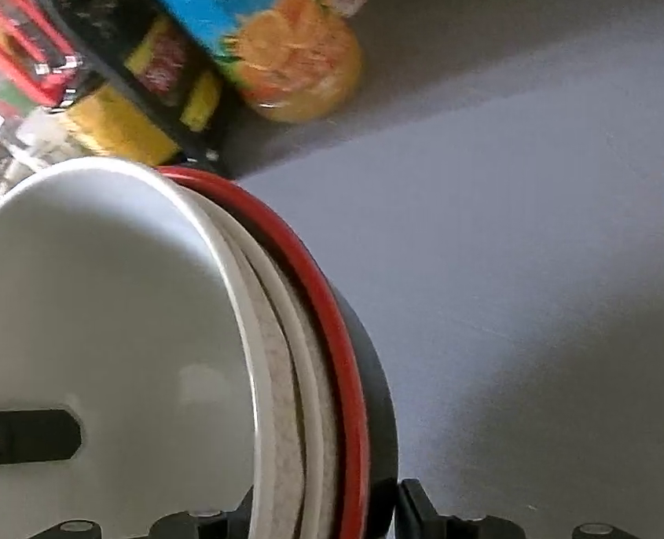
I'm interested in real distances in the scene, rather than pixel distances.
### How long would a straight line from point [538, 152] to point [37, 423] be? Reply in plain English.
26.0 centimetres

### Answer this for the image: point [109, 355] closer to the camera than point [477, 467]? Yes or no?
yes

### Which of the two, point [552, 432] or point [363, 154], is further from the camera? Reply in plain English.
It would be point [363, 154].

